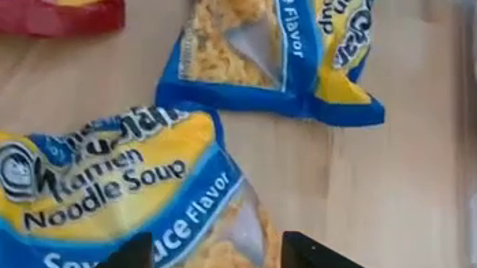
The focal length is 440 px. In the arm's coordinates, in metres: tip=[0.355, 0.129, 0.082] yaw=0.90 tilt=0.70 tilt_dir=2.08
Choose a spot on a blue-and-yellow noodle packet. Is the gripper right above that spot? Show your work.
Blue-and-yellow noodle packet: at (58, 194)
Spot straight below the gripper: (168, 263)
Gap right in the image ≈ -0.039 m
Gap up in the image ≈ 0.024 m
Image right, in the arm's axes = (cos(yaw), sin(yaw)) = (cos(0.90), sin(0.90)) = (0.622, 0.783)
Image up, in the arm's axes = (-sin(yaw), cos(yaw)) = (-0.783, 0.622)
Move = gap right × image right + gap up × image up = -0.039 × (0.622, 0.783) + 0.024 × (-0.783, 0.622) = (-0.043, -0.016) m
Target = tip + move = (0.355, 0.129) + (-0.043, -0.016) = (0.312, 0.113) m
Distance to move = √((-0.043)² + (-0.016)²) = 0.046 m
Lined up (within 0.02 m)? 0.046 ≥ 0.02, so no
